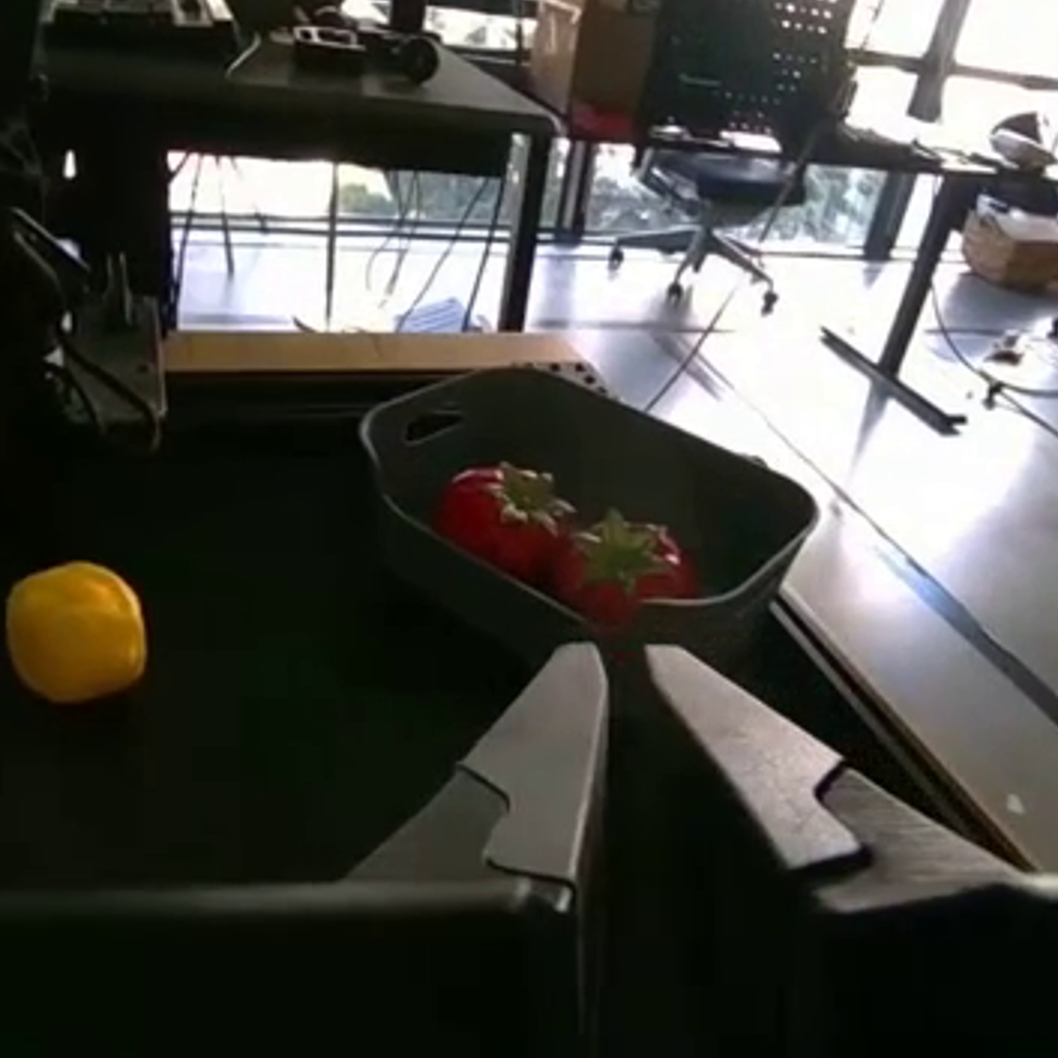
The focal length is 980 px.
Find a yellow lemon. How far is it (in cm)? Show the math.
Position in the image: (79, 636)
Edges: (62, 568), (88, 700)
Span in pixels = √((88 − 62)² + (700 − 568)²) = 135 px
True span ≈ 5.4 cm
Distance from the camera = focal length × true span ÷ span in pixels = 980 × 5.4 ÷ 135 = 39.2 cm
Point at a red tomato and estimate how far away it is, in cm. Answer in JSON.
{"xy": [505, 517], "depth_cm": 45.0}
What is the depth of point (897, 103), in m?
4.109
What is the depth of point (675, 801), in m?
0.088
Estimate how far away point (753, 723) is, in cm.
8.4
